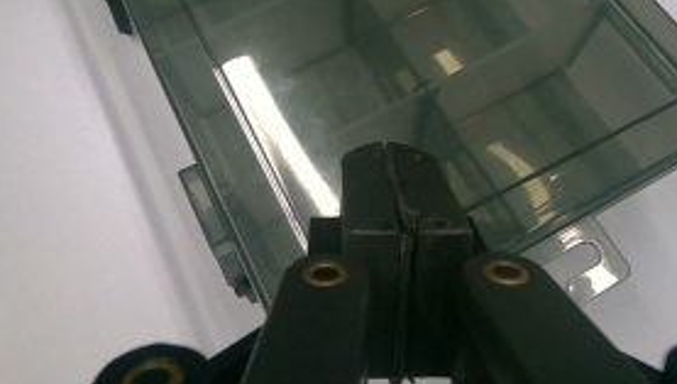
box in frame = yes
the spot at pixel column 10, row 94 depth (from camera) (cm) = 20.2
